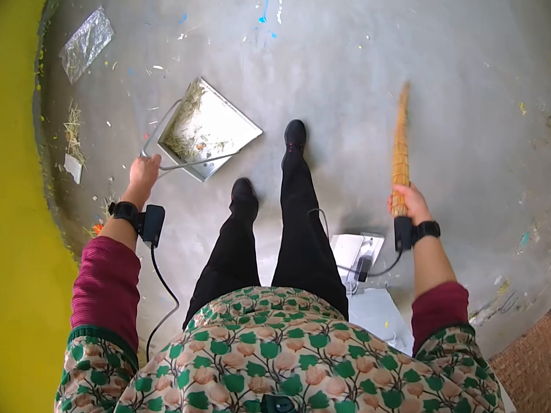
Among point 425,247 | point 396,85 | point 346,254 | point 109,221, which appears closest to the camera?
point 109,221

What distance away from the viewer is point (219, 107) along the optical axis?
908 millimetres

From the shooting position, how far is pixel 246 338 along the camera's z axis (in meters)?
0.210

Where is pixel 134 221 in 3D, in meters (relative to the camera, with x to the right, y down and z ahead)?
(-0.234, 0.026, 0.357)

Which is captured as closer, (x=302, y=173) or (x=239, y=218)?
(x=239, y=218)

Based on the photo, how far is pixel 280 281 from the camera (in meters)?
0.562

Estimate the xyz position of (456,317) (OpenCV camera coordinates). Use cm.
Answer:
(25.1, 16.2, 24.8)

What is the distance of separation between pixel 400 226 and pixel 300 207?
313mm

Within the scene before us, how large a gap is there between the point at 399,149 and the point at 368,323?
791 mm

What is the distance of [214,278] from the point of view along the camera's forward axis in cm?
49.3

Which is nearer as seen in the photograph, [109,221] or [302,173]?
[109,221]

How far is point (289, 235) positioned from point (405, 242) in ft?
1.042

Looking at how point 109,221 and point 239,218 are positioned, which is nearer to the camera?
point 109,221

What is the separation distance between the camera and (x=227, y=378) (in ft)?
0.517

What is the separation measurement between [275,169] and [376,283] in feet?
3.063

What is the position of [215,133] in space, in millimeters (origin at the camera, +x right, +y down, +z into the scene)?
(-253, -296, 957)

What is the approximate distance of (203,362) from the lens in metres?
0.171

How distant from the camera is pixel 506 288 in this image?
5.369 ft

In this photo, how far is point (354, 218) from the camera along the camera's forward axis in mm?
1201

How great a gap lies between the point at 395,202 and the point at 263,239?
71.9 cm

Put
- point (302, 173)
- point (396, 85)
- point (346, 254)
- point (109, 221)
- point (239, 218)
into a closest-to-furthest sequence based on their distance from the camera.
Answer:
point (109, 221), point (239, 218), point (302, 173), point (396, 85), point (346, 254)

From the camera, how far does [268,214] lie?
1.169 meters

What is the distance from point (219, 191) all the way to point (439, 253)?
0.916m
